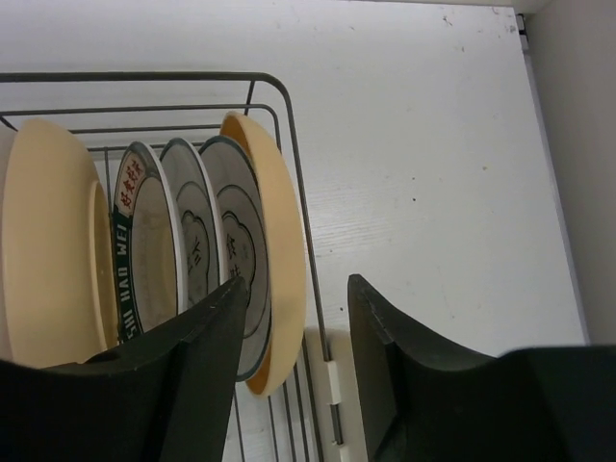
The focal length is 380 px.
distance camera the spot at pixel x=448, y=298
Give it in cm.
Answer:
43.3 centimeters
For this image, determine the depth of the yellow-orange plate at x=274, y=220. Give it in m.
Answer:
0.193 meters
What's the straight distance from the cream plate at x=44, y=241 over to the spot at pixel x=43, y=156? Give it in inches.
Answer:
2.0 inches
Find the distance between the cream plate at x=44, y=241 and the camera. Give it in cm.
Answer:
17.5 centimeters
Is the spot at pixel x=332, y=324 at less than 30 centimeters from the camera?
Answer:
No
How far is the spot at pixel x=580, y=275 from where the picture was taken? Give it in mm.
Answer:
500 millimeters
